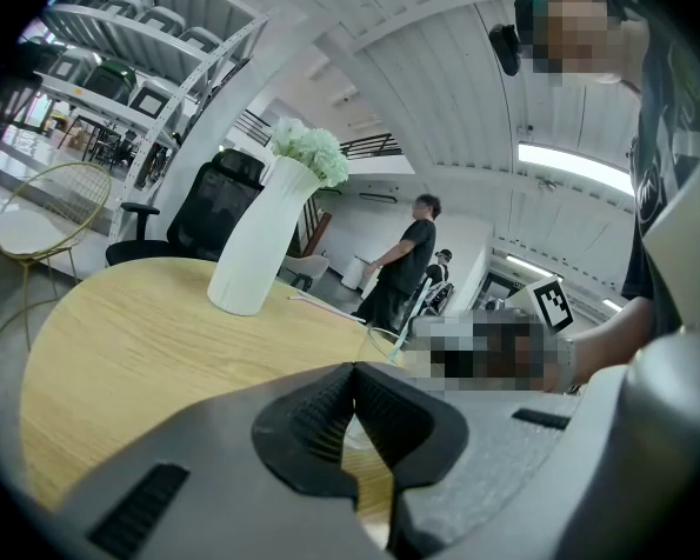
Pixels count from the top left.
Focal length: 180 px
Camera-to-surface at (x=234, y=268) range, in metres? 0.22 m
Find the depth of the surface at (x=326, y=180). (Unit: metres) 0.25 m
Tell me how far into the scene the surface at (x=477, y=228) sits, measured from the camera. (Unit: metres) 2.88 m
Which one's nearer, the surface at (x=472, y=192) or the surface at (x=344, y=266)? The surface at (x=472, y=192)
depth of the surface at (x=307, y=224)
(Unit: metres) 4.35 m
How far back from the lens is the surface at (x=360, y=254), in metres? 4.34 m
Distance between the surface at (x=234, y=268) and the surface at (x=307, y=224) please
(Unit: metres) 4.46 m
